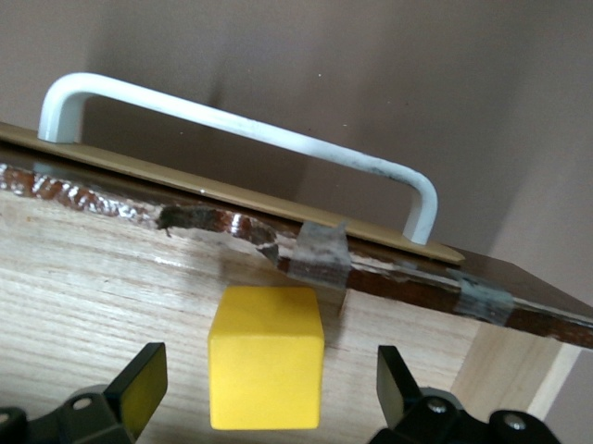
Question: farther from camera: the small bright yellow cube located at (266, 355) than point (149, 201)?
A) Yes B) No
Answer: A

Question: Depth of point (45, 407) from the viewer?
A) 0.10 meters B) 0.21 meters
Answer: B

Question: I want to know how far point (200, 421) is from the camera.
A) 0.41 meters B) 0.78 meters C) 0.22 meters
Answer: C

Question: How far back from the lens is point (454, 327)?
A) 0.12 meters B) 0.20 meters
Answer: B

